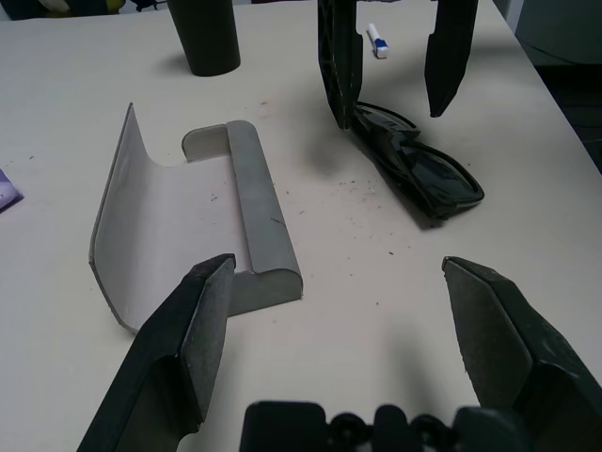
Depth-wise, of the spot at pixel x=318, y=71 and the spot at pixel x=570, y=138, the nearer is the spot at pixel x=570, y=138.
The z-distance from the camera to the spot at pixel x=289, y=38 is 48.8 cm.
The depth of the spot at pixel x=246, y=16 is 60.2 cm.
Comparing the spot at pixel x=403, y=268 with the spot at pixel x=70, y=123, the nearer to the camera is the spot at pixel x=403, y=268.
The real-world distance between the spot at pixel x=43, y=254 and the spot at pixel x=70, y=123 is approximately 19.8 cm.
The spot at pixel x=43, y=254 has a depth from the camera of 22.2 cm.
